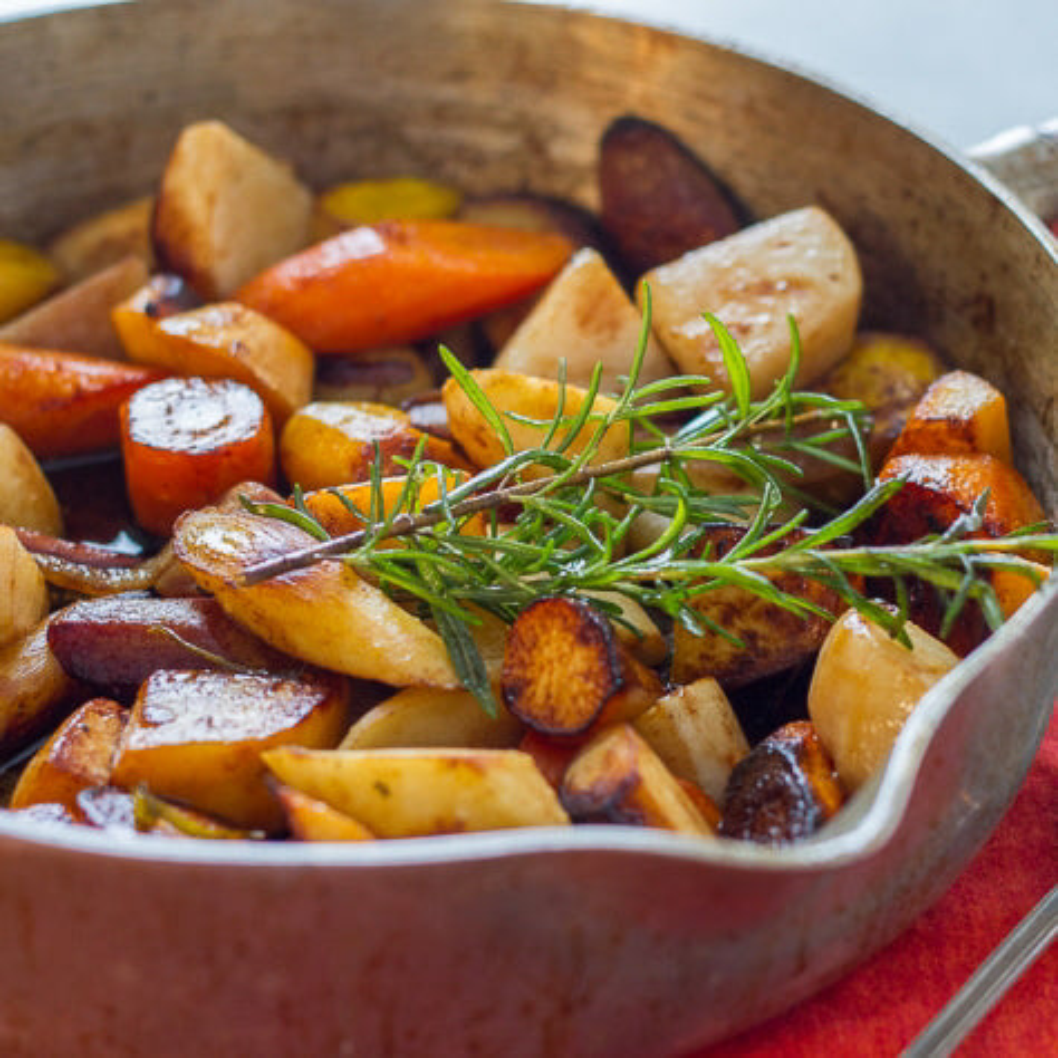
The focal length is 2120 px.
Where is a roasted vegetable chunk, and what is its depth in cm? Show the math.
Position in the image: (782, 789)
Edge pixels: (737, 835), (822, 744)
Apparent span = √((822 − 737)² + (835 − 744)²) = 125 px
Actual span ≈ 2.1 cm
Distance from the camera = focal length × actual span / apparent span = 2120 × 2.1 / 125 = 35.6 cm
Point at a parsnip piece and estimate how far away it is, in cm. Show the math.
Position in the image: (425, 789)
Edge pixels: (268, 766), (561, 806)
Apparent span = √((561 − 268)² + (806 − 766)²) = 296 px
Actual span ≈ 4.7 cm
Distance from the camera = focal length × actual span / apparent span = 2120 × 4.7 / 296 = 33.7 cm
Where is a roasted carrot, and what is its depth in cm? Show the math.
Position in the image: (400, 280)
Edge pixels: (235, 297), (570, 248)
Apparent span = √((570 − 235)² + (297 − 248)²) = 339 px
Actual span ≈ 8.0 cm
Distance from the camera = focal length × actual span / apparent span = 2120 × 8.0 / 339 = 50.0 cm
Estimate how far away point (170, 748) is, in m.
0.356
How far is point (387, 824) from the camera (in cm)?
34.1
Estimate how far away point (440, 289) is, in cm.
50.4
